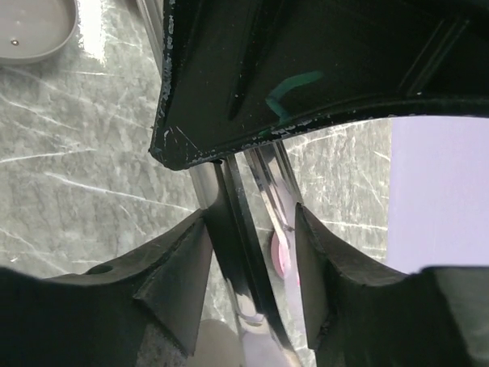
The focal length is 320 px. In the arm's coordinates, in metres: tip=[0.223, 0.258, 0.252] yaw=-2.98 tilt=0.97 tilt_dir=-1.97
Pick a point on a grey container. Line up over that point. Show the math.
Grey container: at (38, 7)
Where the gripper would land: (123, 170)
Gap right in the image ≈ -0.069 m
Gap up in the image ≈ 0.150 m
Image right, in the arm's axes = (cos(yaw), sin(yaw)) = (cos(-2.98), sin(-2.98)) = (-0.987, -0.161)
Image up, in the arm's axes = (-sin(yaw), cos(yaw)) = (0.161, -0.987)
Move = gap right × image right + gap up × image up = -0.069 × (-0.987, -0.161) + 0.150 × (0.161, -0.987) = (0.092, -0.137) m
New position = tip + move = (0.223, 0.258) + (0.092, -0.137) = (0.315, 0.121) m
Length of the move = √(0.092² + (-0.137)²) = 0.165 m
Lined up already (within 0.02 m)? 0.165 ≥ 0.02, so no
